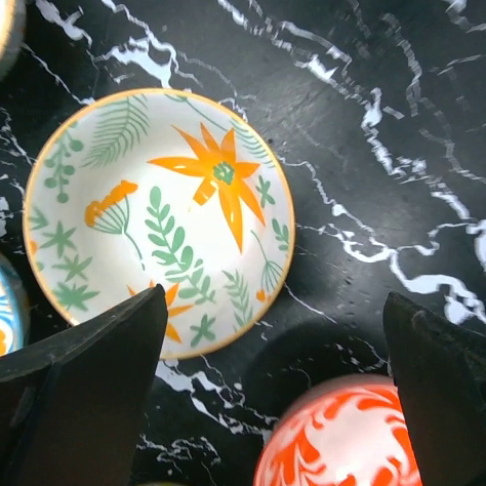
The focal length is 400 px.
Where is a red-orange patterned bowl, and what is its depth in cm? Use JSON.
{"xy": [340, 440], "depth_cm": 23.4}
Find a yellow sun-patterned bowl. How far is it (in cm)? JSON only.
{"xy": [156, 189], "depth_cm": 21.8}
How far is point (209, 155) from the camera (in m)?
0.208
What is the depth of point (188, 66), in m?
0.222
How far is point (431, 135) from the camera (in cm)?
23.0
